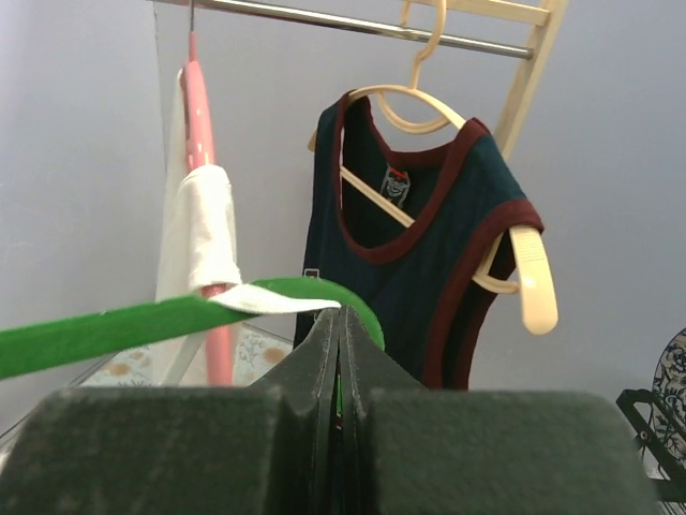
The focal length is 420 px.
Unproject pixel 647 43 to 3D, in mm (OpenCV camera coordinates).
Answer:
(337, -242, 461)

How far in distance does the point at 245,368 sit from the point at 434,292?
1.636 feet

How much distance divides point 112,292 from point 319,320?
722 mm

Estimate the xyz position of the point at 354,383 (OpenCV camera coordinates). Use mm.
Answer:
(2, 23, 80)

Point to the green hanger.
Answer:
(108,327)

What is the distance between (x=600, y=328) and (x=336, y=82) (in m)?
0.53

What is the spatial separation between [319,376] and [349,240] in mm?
368

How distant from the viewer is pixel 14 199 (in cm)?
52.1

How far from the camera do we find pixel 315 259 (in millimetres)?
552

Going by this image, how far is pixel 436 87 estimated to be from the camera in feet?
1.83

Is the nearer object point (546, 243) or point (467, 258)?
point (467, 258)

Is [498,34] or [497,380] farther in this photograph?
[497,380]

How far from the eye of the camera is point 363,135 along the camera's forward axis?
465 mm

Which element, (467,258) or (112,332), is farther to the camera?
(467,258)

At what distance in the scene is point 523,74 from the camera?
403 millimetres

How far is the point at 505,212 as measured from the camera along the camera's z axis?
0.870 feet

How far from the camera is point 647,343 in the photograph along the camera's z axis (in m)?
0.62

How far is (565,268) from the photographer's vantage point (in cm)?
60.0
